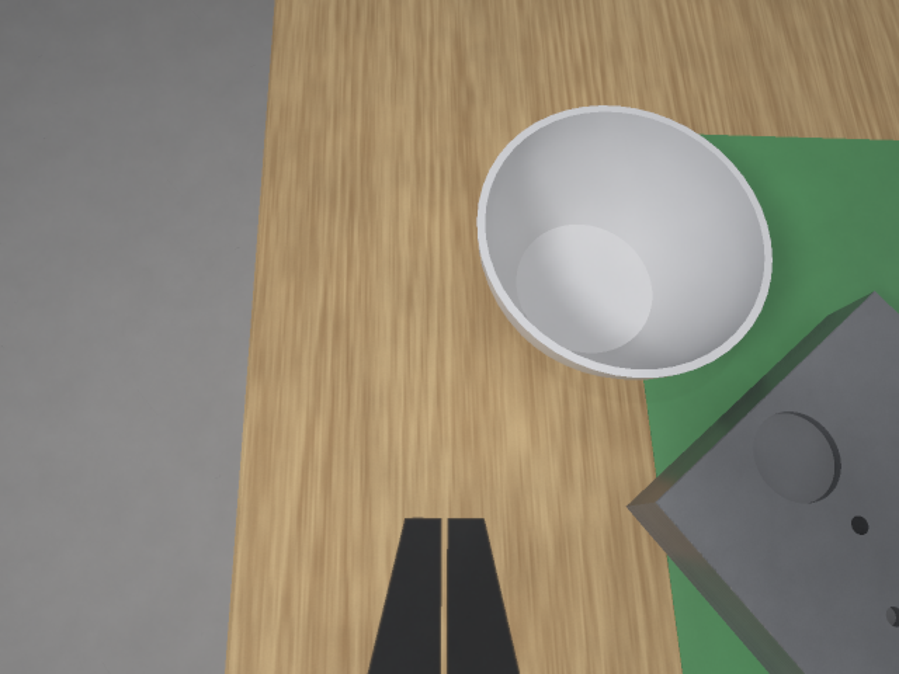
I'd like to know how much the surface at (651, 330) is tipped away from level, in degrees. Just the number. 59
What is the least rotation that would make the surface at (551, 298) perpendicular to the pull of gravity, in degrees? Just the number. 0
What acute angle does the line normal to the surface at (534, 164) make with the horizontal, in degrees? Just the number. 20
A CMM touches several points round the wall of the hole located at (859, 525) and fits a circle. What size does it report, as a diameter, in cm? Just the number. 0.8
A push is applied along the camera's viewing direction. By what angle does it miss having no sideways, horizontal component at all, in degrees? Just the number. 19
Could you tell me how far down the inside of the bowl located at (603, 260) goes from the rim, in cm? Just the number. 6.5
